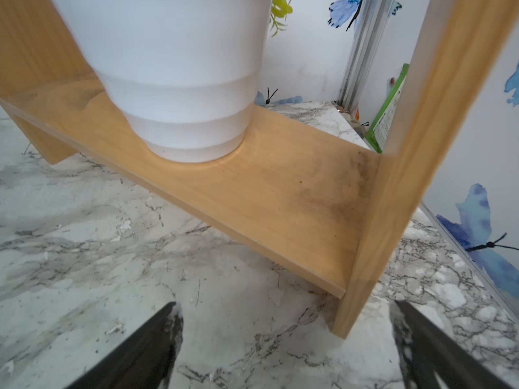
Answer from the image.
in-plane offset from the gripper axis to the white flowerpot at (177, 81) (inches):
2.3 left, then 3.3 up
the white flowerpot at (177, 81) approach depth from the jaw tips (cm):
7.2
